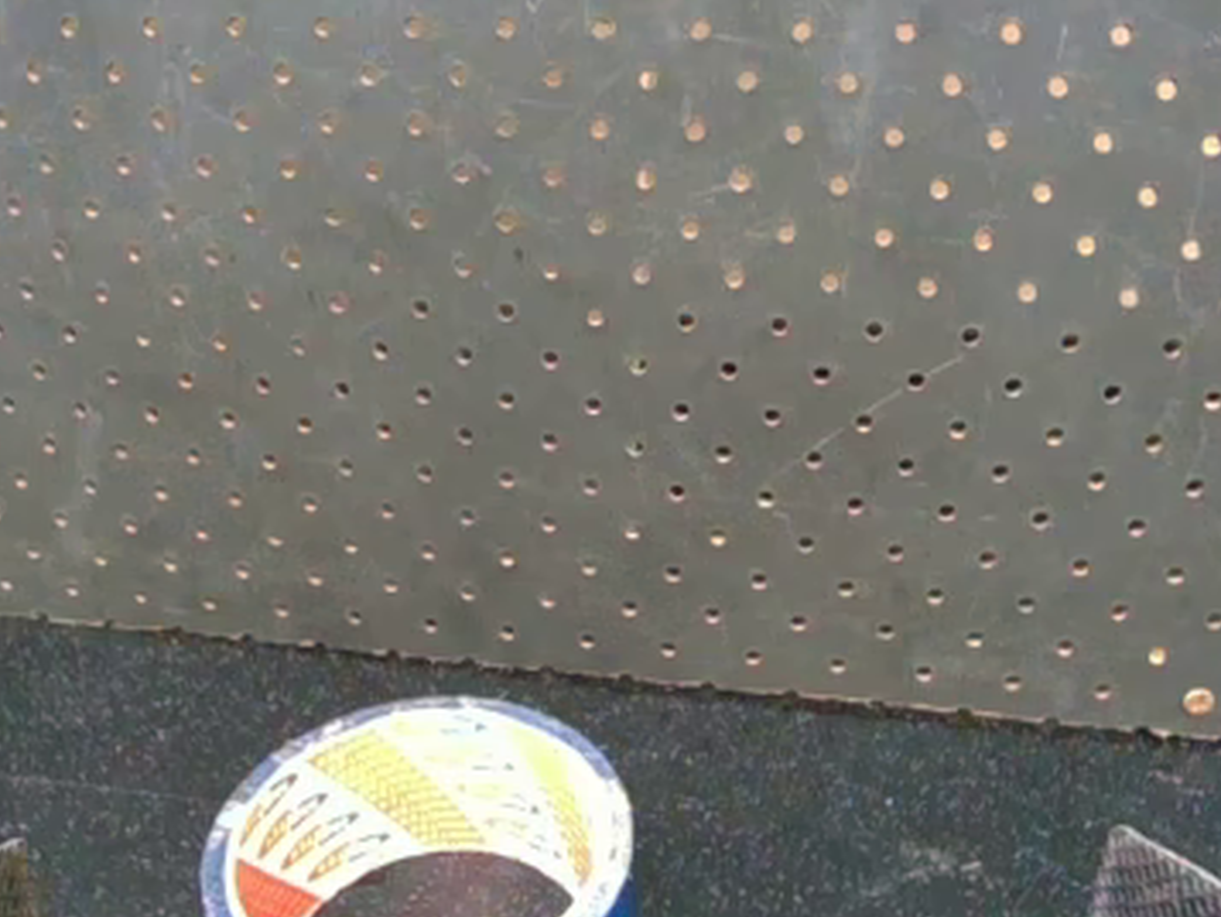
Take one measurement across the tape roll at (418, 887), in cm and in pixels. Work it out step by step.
Physical span ≈ 8.6 cm
Edges: (206, 905), (631, 905)
Span in the image = 631 - 206 = 425 px
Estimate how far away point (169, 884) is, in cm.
29.3
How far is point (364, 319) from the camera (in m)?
0.330
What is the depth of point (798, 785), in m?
0.317
